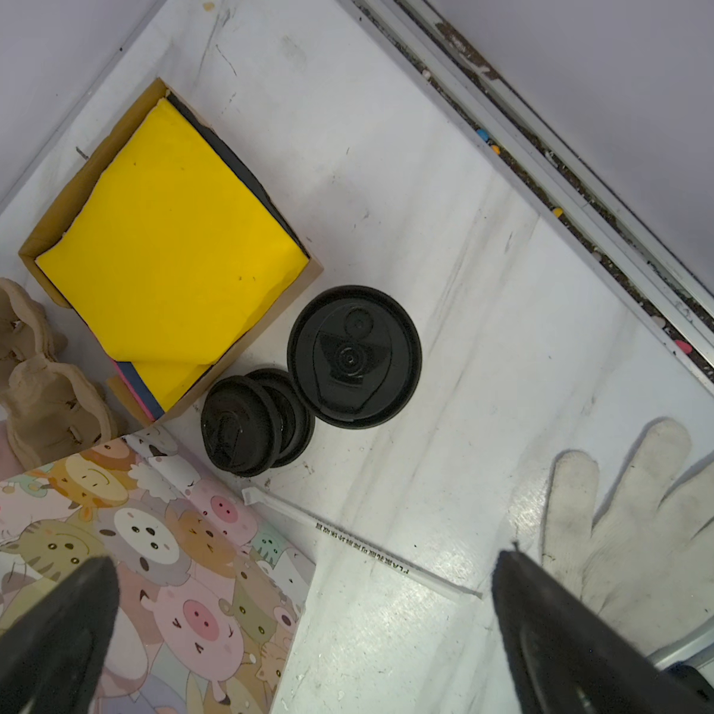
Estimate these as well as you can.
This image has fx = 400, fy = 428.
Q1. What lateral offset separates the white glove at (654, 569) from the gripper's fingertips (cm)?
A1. Close to 28.2 centimetres to the right.

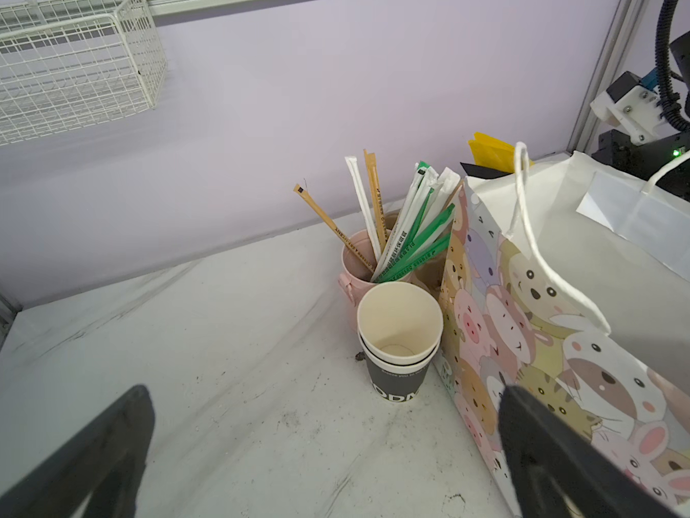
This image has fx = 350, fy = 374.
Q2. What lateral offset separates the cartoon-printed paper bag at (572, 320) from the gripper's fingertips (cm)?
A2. Close to 14.5 centimetres to the right.

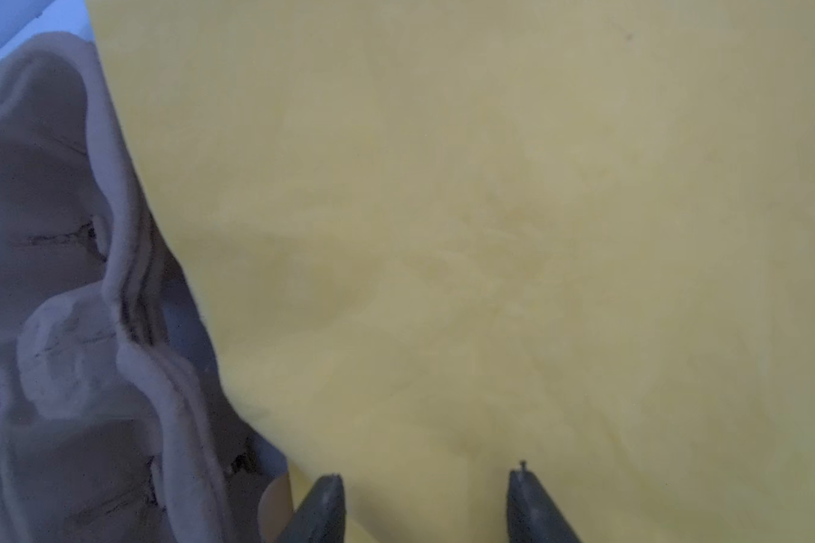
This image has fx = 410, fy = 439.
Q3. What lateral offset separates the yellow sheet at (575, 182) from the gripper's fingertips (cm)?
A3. Close to 4.5 centimetres to the right.

